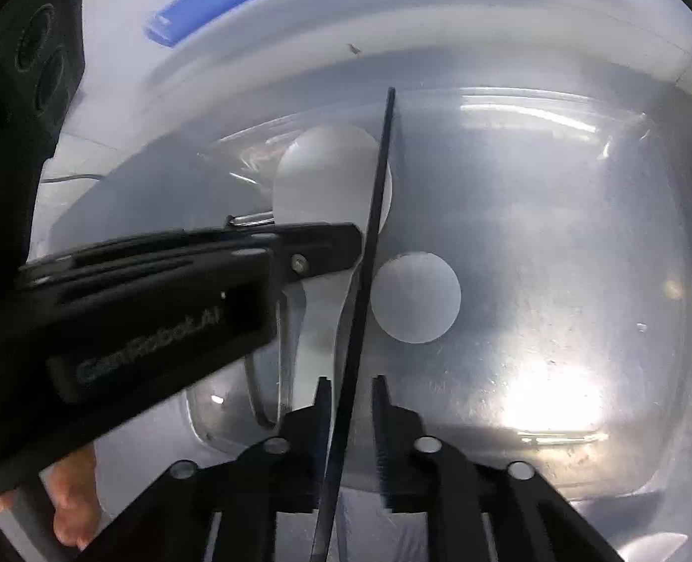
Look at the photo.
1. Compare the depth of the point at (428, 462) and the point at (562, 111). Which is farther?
point at (562, 111)
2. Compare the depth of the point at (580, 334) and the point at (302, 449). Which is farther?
point at (580, 334)
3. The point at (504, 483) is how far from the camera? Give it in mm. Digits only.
59
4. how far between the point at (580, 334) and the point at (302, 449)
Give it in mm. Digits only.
137
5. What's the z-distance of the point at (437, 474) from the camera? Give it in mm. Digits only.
62
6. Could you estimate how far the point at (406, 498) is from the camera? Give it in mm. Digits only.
61
